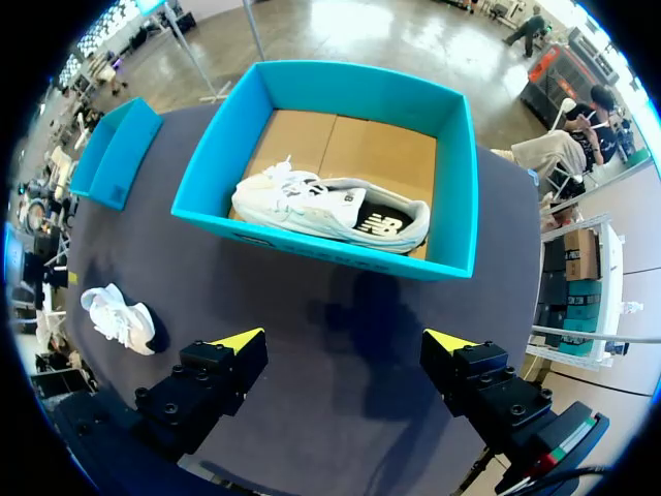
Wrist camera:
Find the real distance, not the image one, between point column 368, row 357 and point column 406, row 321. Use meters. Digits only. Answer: 0.085
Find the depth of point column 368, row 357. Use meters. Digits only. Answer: 0.327
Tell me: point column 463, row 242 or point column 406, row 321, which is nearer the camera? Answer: point column 463, row 242
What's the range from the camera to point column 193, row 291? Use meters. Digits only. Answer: 0.334
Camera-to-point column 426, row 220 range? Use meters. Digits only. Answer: 0.239
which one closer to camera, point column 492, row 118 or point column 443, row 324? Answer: point column 443, row 324
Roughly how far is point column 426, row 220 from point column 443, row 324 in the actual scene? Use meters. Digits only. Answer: 0.204
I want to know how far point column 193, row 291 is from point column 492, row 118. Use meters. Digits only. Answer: 2.333
